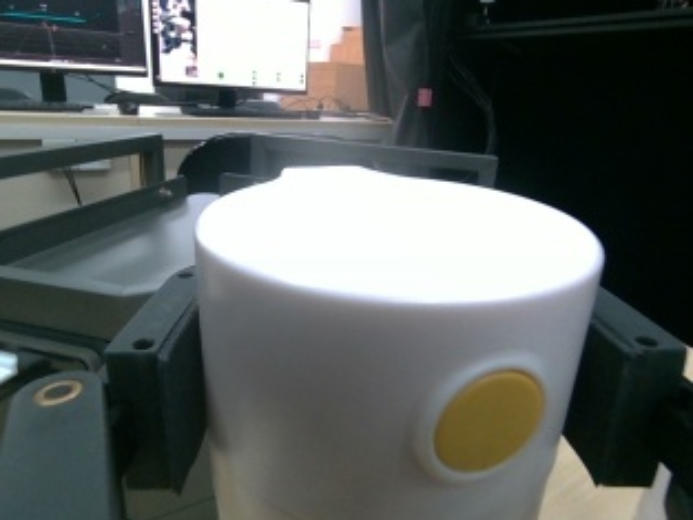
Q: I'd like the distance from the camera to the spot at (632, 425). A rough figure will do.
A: roughly 3 inches
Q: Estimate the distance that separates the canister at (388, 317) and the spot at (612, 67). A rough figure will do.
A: roughly 60 inches
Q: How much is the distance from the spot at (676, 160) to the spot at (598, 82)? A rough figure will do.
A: roughly 11 inches
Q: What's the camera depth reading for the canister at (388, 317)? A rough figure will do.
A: roughly 2 inches
